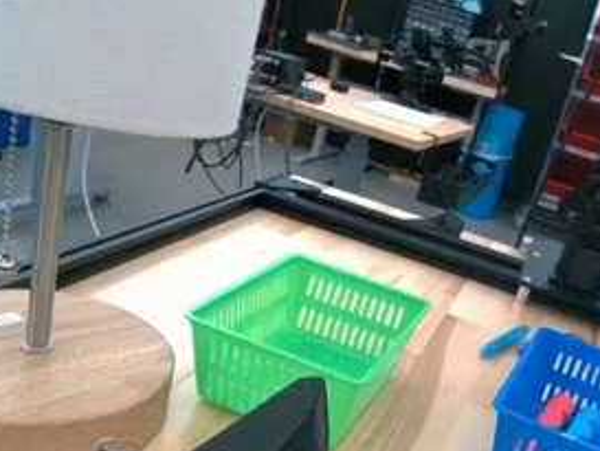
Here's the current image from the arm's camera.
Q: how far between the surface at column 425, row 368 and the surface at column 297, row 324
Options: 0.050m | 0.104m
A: 0.104m
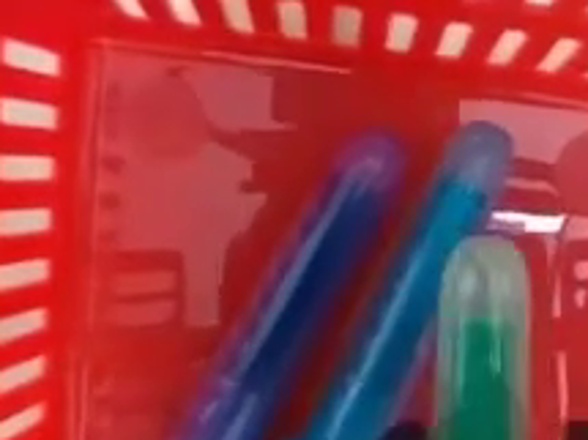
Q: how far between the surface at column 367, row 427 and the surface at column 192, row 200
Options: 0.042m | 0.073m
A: 0.042m
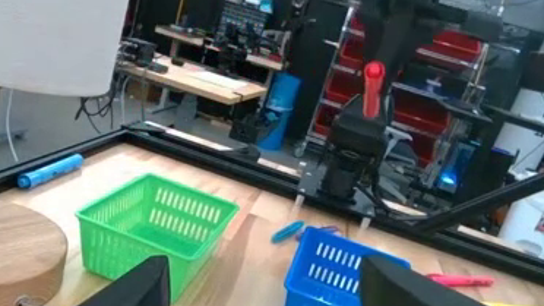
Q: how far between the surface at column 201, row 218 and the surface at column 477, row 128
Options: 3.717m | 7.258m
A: 3.717m
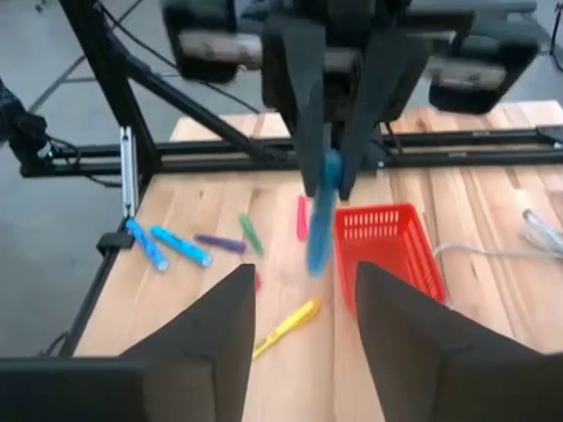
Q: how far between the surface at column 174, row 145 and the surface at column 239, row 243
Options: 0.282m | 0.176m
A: 0.282m
